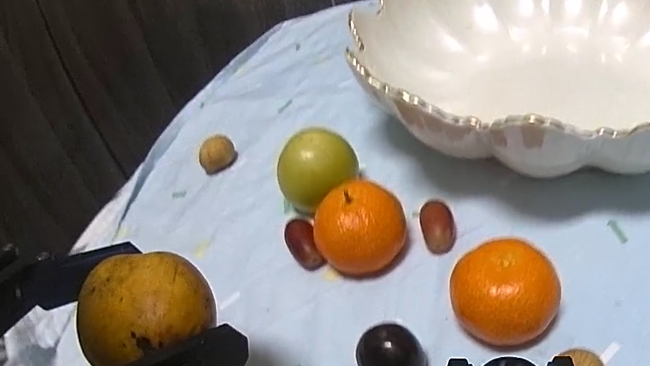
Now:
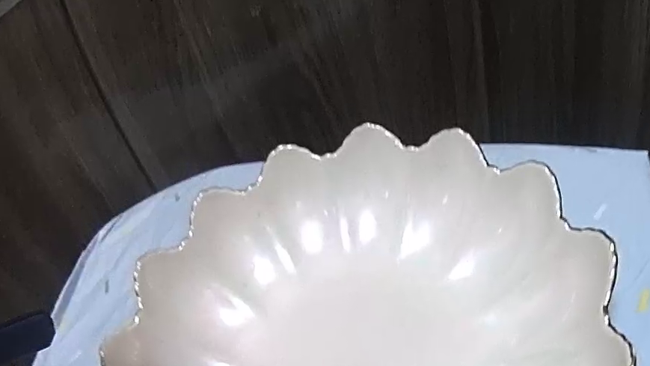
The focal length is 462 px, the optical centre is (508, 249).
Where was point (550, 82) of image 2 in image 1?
out of view
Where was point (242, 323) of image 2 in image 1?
[458, 52]
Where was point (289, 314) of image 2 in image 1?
[501, 54]
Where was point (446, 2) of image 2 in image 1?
out of view
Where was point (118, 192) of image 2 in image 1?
[300, 6]
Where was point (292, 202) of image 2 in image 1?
out of view
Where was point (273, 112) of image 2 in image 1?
out of view
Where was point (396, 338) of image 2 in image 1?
[594, 71]
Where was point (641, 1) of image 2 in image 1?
out of view
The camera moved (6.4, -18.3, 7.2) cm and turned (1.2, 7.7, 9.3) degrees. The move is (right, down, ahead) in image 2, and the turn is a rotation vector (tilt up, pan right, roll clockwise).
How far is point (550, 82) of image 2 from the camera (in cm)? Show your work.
In image 1: out of view, so can't triangulate
Depth by eye ≈ 47.4 cm
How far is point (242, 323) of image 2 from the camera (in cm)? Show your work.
In image 1: (458, 52)
Lens distortion: too large to triangulate
Depth by eye ≈ 26.3 cm
